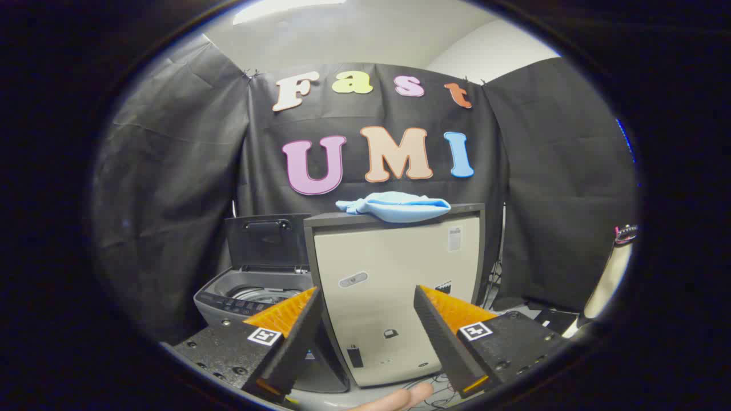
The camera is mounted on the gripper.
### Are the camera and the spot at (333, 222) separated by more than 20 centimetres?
yes

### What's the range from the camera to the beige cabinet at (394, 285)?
34.1 centimetres

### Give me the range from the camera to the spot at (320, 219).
30.7 centimetres

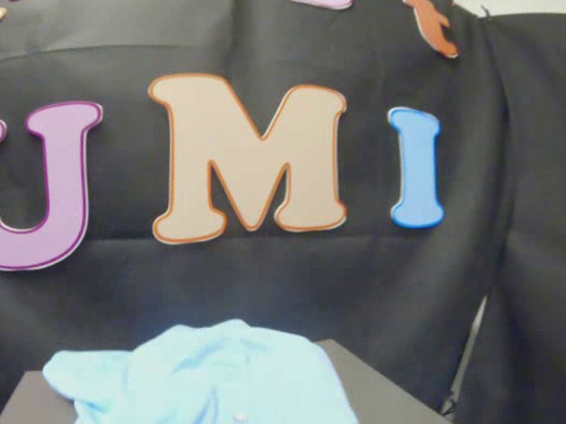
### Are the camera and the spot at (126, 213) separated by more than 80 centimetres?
no

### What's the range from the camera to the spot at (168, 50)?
51.3 centimetres

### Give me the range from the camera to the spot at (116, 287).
50.9 centimetres

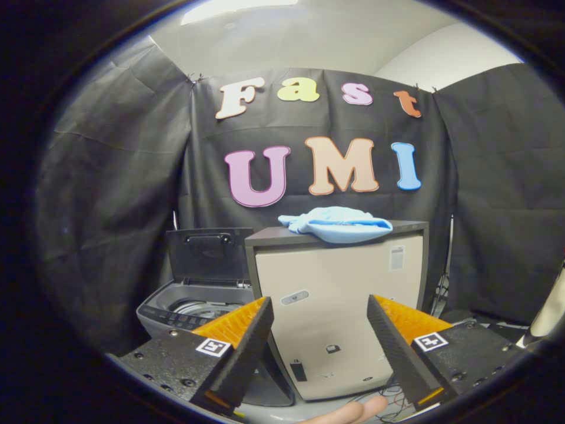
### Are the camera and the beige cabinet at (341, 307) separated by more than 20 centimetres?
yes

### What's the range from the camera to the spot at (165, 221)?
74.2 centimetres

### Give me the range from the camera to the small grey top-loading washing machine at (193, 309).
59.3 centimetres

